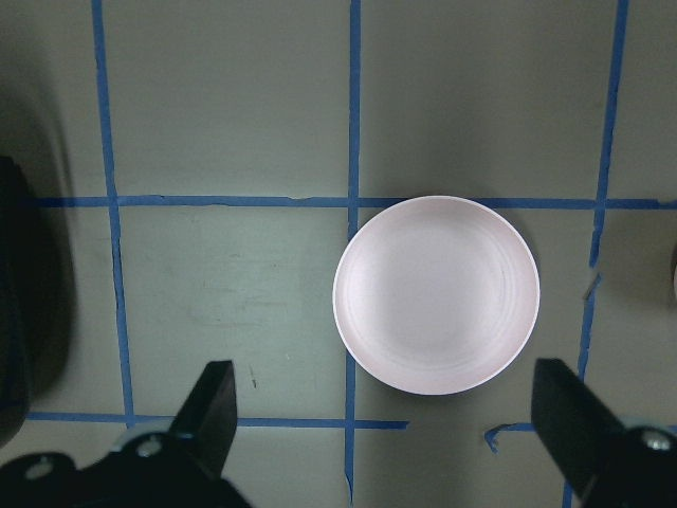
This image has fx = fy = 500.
Prompt: Need depth of the plate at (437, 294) from the camera.
[A] 37.6 in
[B] 19.6 in
Response: [B]

Prompt: Side offset from my fingertips to the plate?
[A] 2.8 in right
[B] 2.8 in left
Response: [A]

